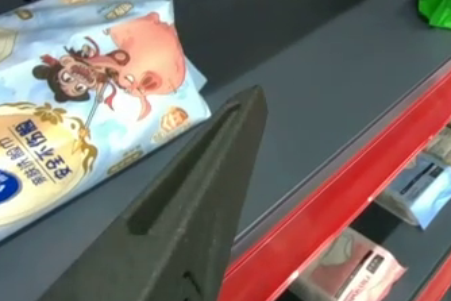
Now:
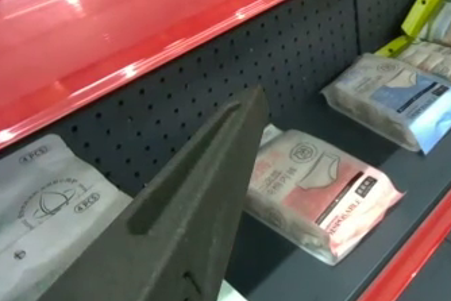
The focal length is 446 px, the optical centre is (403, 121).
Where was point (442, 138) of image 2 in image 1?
[438, 213]
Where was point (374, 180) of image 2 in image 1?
[382, 258]
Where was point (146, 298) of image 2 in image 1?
on the gripper
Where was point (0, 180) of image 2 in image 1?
hidden
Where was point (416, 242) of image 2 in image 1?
out of view
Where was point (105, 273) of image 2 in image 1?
on the gripper
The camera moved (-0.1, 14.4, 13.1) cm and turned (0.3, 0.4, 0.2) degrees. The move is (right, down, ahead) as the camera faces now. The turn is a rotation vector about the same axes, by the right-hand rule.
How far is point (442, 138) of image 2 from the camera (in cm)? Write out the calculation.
In image 1: (438, 213)
Lens distortion: small
Without the rotation = (438, 213) rotated by (-0.3, -0.4, -0.2) degrees = (435, 215)
Shift in y = 215 - 138 = 77 px
Pixels from centre = 215 - 121 = 94 px
Depth = (focal length * move down - pixels from centre * move ahead) / shift = (446 * 14.4 - 94 * 13.1) / 77 = (6422.4 - 1231.4) / 77 = 5191 / 77 = 67.4 cm
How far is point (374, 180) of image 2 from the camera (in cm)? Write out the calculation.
In image 1: (382, 258)
Lens distortion: small
Without the rotation = (382, 258) rotated by (-0.3, -0.4, -0.2) degrees = (379, 261)
Shift in y = 261 - 180 = 81 px
Pixels from centre = 261 - 121 = 140 px
Depth = (focal length * move down - pixels from centre * move ahead) / shift = (446 * 14.4 - 140 * 13.1) / 81 = (6422.4 - 1834) / 81 = 4588.4 / 81 = 56.6 cm
